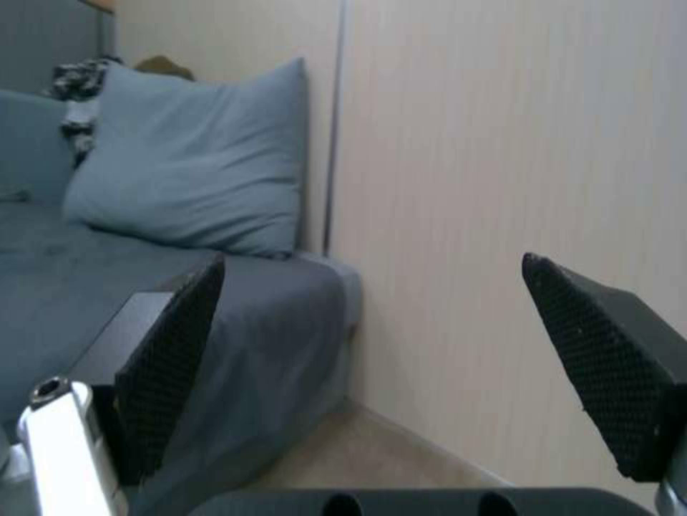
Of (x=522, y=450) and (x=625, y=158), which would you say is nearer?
(x=625, y=158)

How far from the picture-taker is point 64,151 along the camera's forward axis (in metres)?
1.307

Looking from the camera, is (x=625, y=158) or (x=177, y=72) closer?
(x=625, y=158)

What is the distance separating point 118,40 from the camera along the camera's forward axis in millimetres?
1485

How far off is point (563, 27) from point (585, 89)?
0.093 meters

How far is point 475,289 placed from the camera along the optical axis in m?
0.767

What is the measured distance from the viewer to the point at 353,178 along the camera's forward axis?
3.002 feet

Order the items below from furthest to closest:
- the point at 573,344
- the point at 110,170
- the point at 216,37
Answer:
the point at 216,37 > the point at 110,170 > the point at 573,344

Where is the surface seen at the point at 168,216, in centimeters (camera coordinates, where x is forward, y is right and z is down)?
(83.4, -42.0, -7.6)

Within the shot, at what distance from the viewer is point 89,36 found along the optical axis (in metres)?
1.463

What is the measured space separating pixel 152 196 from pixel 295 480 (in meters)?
0.598

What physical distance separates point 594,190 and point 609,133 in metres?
0.076

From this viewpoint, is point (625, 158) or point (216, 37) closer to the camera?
point (625, 158)

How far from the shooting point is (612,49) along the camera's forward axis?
586 millimetres

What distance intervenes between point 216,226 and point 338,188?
32.1cm

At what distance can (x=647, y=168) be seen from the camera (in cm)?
57.9

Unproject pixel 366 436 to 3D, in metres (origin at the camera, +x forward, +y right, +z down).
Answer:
(0.847, 0.055, 0.324)

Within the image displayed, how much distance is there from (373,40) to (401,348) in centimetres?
57.1

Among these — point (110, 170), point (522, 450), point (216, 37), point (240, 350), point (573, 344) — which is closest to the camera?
point (573, 344)

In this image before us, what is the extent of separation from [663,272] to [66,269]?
1.020m

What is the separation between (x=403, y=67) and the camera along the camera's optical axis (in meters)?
0.801

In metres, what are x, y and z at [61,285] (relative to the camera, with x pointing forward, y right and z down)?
(0.542, -0.440, 0.031)

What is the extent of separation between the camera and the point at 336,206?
95.5cm
